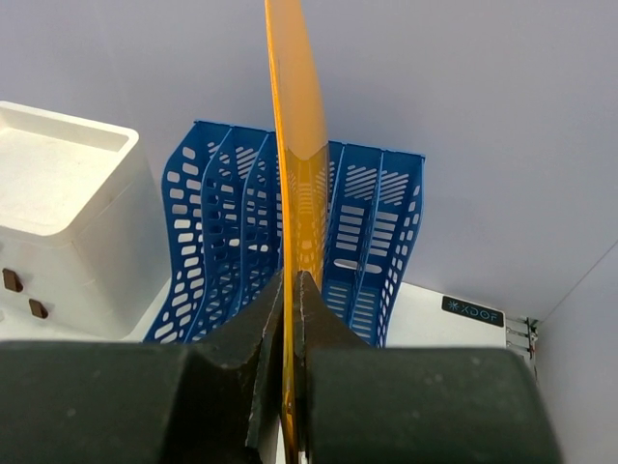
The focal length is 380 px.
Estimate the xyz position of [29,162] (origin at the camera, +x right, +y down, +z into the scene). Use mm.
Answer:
(-405, -108, 541)

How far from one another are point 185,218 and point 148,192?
0.110 metres

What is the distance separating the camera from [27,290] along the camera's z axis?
0.565m

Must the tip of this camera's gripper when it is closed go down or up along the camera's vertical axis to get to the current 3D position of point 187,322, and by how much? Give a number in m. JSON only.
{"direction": "down", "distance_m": 0.118}

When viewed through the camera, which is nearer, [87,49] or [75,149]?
[75,149]

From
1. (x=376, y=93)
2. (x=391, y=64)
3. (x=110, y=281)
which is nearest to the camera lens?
(x=391, y=64)

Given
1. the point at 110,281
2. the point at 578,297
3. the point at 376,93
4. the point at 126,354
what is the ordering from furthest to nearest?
the point at 578,297 → the point at 110,281 → the point at 376,93 → the point at 126,354

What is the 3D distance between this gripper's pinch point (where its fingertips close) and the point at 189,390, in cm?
10.8

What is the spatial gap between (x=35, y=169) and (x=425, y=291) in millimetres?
669

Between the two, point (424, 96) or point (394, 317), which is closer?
point (424, 96)

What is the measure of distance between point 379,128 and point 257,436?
51.6 centimetres

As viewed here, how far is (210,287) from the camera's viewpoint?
1.824 feet

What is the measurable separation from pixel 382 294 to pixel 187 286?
12.68 inches

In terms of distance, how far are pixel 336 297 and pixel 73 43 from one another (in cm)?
61.1

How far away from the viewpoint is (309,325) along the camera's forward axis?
0.091m

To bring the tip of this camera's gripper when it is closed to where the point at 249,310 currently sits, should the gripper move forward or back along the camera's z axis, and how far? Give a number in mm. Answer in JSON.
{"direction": "back", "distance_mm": 49}

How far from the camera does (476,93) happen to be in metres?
0.466

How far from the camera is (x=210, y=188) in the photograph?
490mm

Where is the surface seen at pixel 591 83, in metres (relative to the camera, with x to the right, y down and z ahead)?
(0.315, -0.172, 0.418)

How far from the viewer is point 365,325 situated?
2.122 feet

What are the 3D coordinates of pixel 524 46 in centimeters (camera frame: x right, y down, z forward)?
(24.0, -21.2, 41.6)

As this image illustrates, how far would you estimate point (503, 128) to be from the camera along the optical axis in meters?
0.483

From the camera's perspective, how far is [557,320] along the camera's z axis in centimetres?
63.2

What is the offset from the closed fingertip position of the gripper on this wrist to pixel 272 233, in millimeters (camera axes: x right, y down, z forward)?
(-54, -23, 474)

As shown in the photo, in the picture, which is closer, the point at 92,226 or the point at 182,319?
the point at 92,226

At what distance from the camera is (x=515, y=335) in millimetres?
676

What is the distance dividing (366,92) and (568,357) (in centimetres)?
49.8
